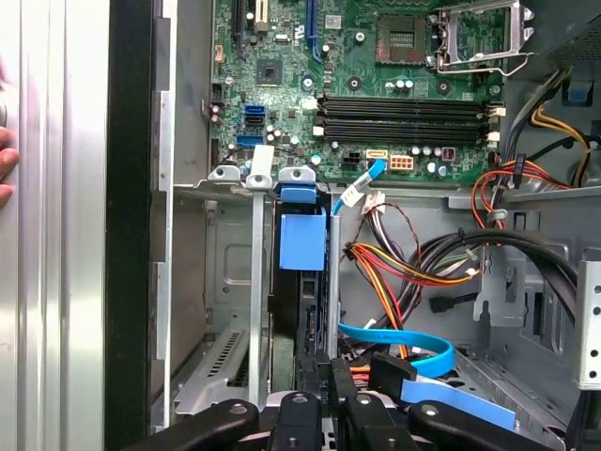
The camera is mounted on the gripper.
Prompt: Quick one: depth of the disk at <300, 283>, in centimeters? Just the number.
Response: 18.0

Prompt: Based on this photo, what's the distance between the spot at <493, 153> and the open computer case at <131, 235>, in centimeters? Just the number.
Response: 28.4

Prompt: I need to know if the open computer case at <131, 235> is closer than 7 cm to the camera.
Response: no

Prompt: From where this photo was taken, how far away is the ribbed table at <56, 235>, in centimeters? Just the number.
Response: 33.4

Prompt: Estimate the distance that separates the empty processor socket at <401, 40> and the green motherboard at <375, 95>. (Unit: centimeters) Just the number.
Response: 5.0

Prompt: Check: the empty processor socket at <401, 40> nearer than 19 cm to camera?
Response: no

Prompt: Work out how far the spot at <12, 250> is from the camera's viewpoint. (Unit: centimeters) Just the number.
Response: 33.5

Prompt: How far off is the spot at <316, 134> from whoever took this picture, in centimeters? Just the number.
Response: 29.1

